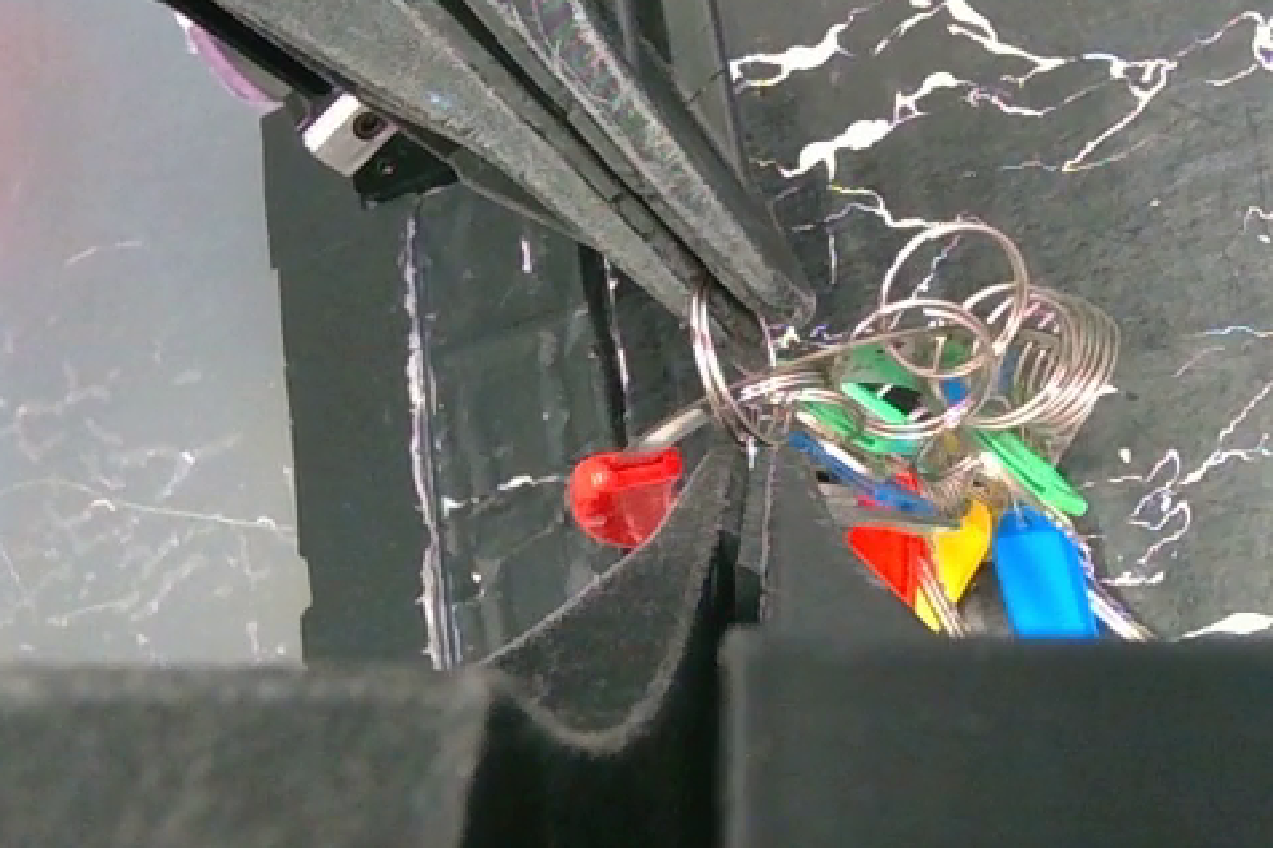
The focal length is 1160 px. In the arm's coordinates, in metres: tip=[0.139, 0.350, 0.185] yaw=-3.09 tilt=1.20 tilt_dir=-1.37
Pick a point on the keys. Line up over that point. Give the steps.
Keys: at (1044, 573)
Spot straight below the gripper: (999, 577)
Error right in the image ≈ 0.011 m
Error up in the image ≈ -0.001 m
Image right, in the arm's axes = (cos(yaw), sin(yaw)) = (cos(-3.09), sin(-3.09)) = (-0.999, -0.052)
Image up, in the arm's axes = (-sin(yaw), cos(yaw)) = (0.052, -0.999)
Move = error right · image right + error up · image up = 0.011 · (-0.999, -0.052) + (-0.001) · (0.052, -0.999) = (-0.011, 0.000) m
Goal = tip + move = (0.139, 0.350) + (-0.011, 0.000) = (0.128, 0.350) m
Length of the move = √((-0.011)² + 0.000²) = 0.011 m
Lined up before the move (within 0.02 m)? 0.011 < 0.02, so yes
